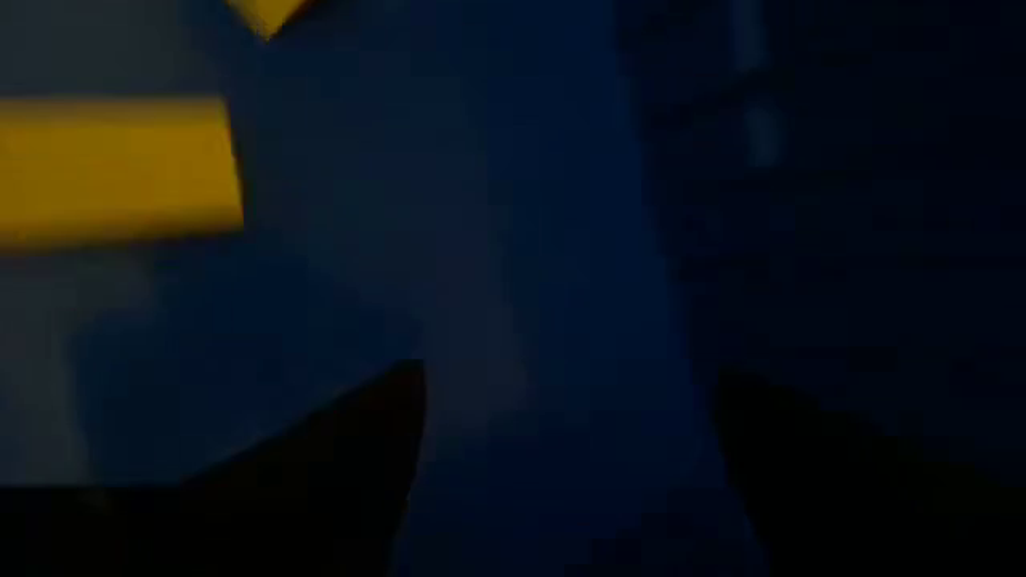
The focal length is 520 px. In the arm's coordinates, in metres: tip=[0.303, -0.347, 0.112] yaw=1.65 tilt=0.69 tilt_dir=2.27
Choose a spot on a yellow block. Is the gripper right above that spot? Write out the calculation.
Yellow block: at (116, 165)
Going straight down, the gripper lands at: (413, 347)
Gap right in the picture ≈ -0.082 m
Gap up in the picture ≈ 0.050 m
Picture right, in the arm's axes = (cos(yaw), sin(yaw)) = (cos(1.65), sin(1.65)) = (-0.079, 0.997)
Picture up, in the arm's axes = (-sin(yaw), cos(yaw)) = (-0.997, -0.079)
Move = gap right × picture right + gap up × picture up = -0.082 × (-0.079, 0.997) + 0.050 × (-0.997, -0.079) = (-0.043, -0.086) m
Goal = tip + move = (0.303, -0.347) + (-0.043, -0.086) = (0.260, -0.433) m
Distance to move = √((-0.043)² + (-0.086)²) = 0.096 m
Lined up (within 0.02 m)? 0.096 ≥ 0.02, so no
